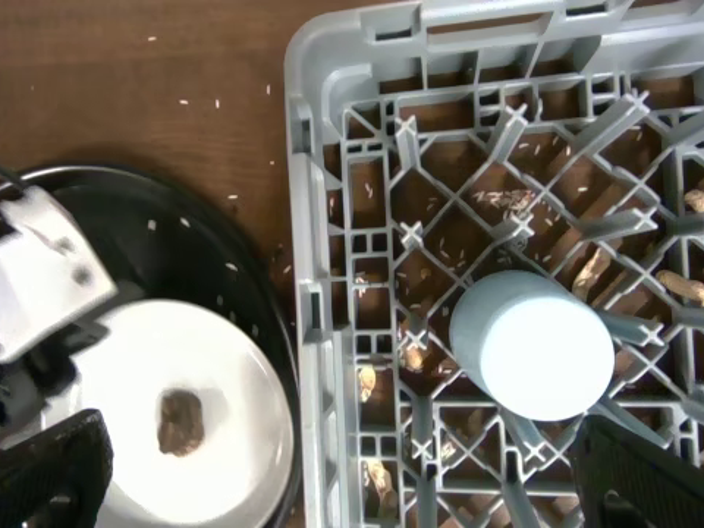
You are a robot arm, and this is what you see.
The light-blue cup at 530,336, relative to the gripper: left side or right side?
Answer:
right
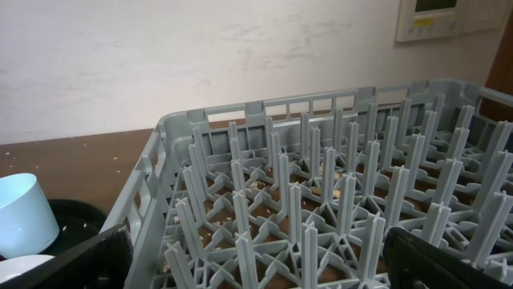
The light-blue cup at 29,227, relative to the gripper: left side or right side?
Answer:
left
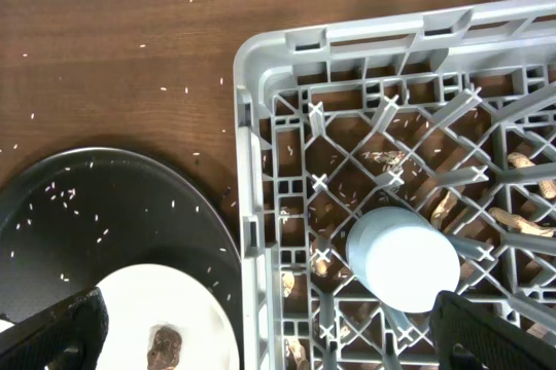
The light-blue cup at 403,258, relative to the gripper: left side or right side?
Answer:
right
